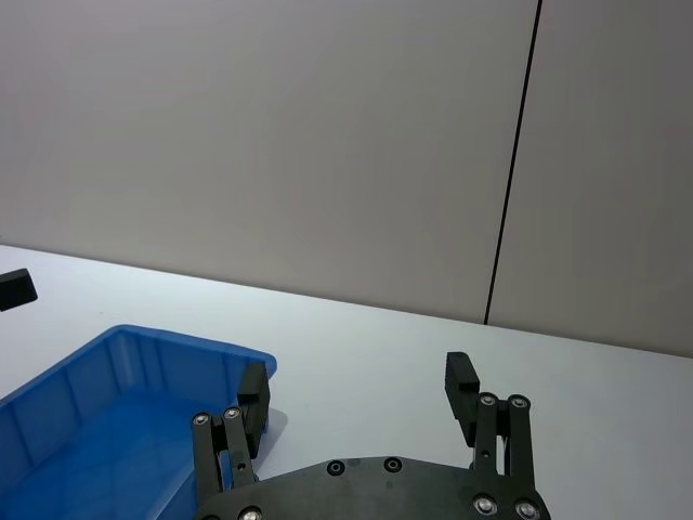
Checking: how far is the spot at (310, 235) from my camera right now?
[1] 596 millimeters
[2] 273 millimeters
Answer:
1
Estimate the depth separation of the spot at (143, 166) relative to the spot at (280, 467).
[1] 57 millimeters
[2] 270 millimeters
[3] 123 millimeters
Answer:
2
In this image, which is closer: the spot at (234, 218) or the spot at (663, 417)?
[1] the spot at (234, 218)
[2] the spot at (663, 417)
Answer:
2
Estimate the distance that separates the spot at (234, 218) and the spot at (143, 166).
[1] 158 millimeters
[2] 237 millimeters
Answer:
1
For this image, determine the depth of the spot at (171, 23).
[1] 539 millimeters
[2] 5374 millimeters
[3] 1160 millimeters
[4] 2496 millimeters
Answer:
1
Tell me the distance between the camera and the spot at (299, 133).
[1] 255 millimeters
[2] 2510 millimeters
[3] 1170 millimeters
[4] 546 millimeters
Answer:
4
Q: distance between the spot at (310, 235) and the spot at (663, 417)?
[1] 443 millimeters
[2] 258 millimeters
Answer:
1
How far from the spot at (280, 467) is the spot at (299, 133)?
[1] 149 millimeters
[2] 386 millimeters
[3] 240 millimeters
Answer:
2
